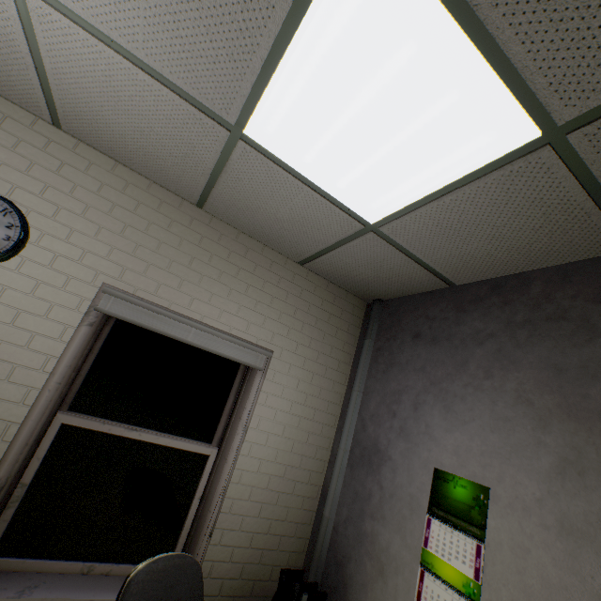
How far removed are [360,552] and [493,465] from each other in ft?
3.78

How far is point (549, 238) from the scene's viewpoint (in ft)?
5.36

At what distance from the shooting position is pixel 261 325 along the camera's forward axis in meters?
2.59

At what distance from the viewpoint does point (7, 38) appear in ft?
4.92

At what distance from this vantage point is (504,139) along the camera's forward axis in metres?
1.23

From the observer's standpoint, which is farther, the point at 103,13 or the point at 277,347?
the point at 277,347

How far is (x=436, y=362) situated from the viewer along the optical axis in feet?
7.28

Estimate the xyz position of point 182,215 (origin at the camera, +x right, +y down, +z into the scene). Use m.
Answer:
(-0.94, -0.68, 2.39)

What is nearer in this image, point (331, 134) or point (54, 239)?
point (331, 134)

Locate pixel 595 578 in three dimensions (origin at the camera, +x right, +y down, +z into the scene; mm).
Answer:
(1177, 1109, 1197)

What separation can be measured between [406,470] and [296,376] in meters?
1.10

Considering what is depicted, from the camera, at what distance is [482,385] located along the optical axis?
1.88 m

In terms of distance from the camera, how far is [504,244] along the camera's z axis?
5.85ft

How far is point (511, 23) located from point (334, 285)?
89.3 inches

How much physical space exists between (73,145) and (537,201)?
2863 millimetres

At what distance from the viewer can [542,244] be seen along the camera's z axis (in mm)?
1694

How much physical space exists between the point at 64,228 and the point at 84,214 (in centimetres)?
16

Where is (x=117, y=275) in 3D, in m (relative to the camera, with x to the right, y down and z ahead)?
(-1.28, -0.17, 2.11)

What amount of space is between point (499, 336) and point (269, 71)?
1.95 metres

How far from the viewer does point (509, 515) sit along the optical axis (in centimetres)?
150

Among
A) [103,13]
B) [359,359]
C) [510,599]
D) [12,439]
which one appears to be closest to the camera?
[103,13]

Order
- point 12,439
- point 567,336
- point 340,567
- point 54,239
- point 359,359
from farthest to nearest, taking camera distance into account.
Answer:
point 359,359 > point 340,567 > point 54,239 > point 12,439 > point 567,336

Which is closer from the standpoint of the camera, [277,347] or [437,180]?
[437,180]
